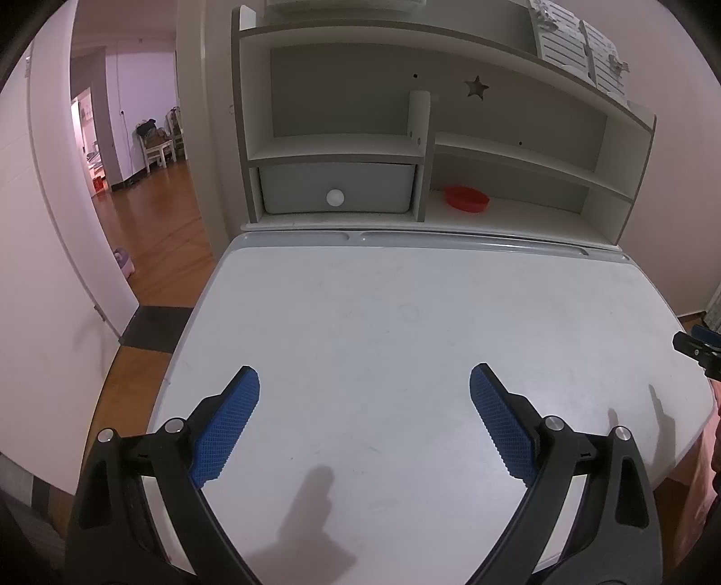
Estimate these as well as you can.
Estimate how far from the lens the small red round dish is. Report lengths in inches. Number only. It may not be in the frame, in which case answer "NOT_FOUND". 17.9
Judging by depth only, is the big white counter @ (406, 315) nearer to the viewer than point (478, 149)? (Y/N)
It may not be in the frame, in which case answer "NOT_FOUND". Y
What's the camera depth reading for point (438, 404), in inches? Number only. 7.8
In this image, which is closer: point (309, 361) or point (190, 223)? point (309, 361)
How far is the round white knob from where the picture was taken, in inches? Number only. It may not be in the frame, in which case answer "NOT_FOUND". 14.7
